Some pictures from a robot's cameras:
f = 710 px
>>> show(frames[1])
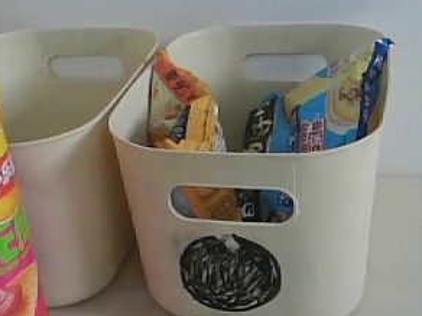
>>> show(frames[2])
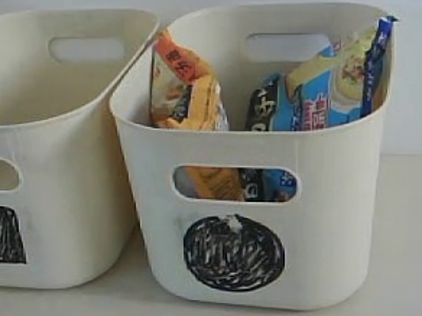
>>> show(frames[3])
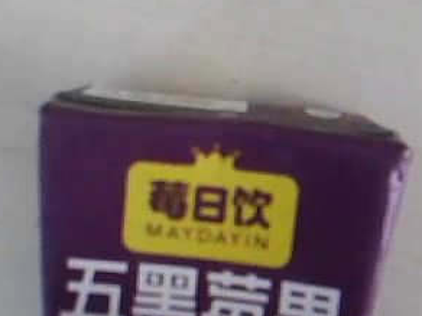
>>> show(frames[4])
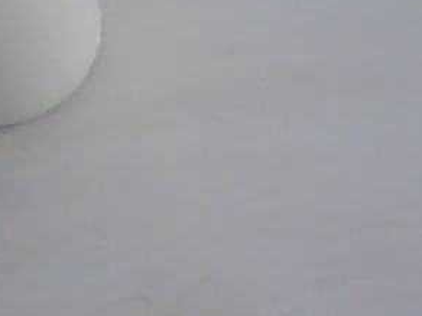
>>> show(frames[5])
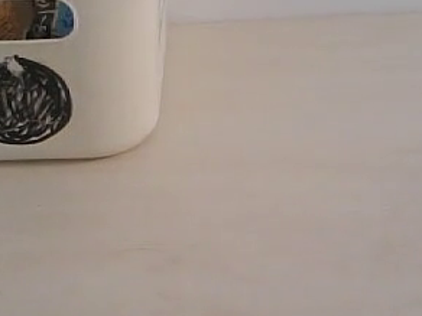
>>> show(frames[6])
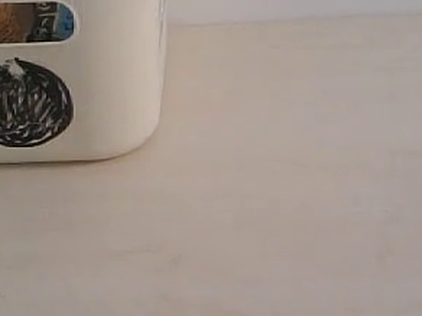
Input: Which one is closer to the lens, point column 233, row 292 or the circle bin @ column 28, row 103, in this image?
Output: point column 233, row 292
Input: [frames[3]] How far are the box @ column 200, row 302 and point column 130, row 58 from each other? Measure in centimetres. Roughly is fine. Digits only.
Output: 5
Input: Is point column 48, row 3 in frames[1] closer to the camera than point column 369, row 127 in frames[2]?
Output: No
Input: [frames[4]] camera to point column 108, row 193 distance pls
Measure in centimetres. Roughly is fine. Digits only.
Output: 32
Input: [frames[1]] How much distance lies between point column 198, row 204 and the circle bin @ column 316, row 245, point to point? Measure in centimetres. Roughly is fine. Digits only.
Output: 8
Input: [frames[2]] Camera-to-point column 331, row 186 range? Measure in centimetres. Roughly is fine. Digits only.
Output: 42
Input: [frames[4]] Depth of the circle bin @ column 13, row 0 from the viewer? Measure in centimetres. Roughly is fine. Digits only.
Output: 25
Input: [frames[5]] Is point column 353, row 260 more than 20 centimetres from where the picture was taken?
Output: Yes
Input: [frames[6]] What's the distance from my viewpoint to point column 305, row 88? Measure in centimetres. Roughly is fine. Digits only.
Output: 56
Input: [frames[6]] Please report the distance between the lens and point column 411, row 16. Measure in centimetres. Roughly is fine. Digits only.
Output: 67
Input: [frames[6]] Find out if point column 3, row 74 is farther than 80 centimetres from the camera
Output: No
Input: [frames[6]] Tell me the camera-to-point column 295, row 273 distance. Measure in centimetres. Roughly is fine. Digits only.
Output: 39
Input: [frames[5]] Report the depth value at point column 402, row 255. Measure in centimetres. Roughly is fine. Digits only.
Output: 39
